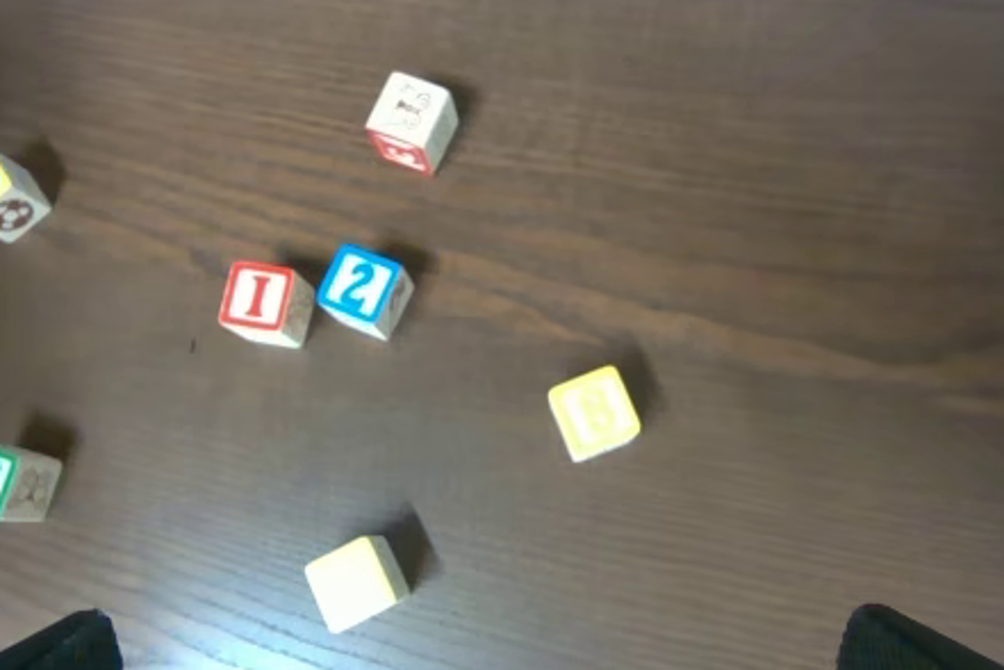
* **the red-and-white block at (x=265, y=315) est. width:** 3.8 centimeters
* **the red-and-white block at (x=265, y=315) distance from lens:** 32.5 centimeters
